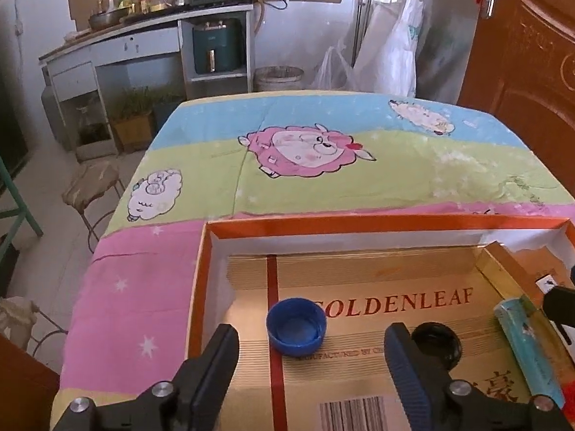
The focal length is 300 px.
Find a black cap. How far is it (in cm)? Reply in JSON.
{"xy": [435, 342], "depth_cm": 14.5}
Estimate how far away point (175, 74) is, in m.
1.380
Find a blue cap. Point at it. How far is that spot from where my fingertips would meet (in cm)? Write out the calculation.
Where the fingertips would meet: at (313, 329), depth ≈ 13.1 cm
Blue cap: at (297, 327), depth ≈ 15.5 cm
Ahead = object depth − fingertip depth = 15.5 − 13.1 = 2.4 cm
Right of the fingertips ≈ -0.8 cm
Down from the fingertips ≈ 0.5 cm
Total distance = √(ahead² + right² + down²) = √(2.4² + (-0.8)² + 0.5²) = 2.6 cm
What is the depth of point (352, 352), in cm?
15.1
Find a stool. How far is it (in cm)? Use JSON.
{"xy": [90, 188], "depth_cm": 82.8}
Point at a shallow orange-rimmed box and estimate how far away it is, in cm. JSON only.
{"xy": [366, 223], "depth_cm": 18.3}
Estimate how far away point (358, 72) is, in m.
1.256
